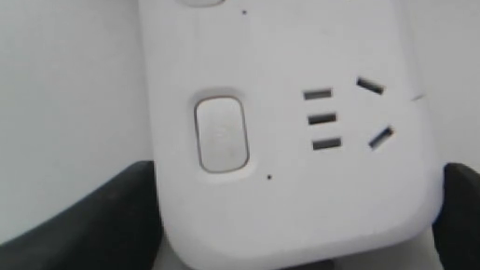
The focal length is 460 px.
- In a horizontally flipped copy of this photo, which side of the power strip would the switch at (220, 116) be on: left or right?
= right
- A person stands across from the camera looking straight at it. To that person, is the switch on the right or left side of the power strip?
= right
